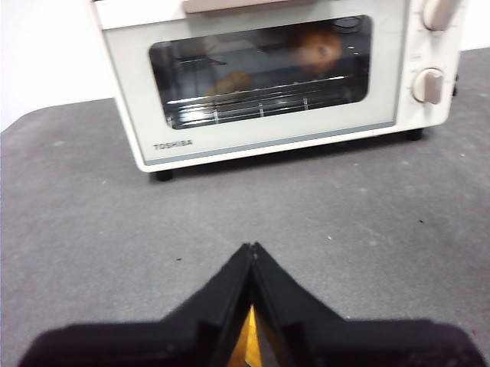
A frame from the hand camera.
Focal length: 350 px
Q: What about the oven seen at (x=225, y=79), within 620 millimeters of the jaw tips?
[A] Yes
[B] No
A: [A]
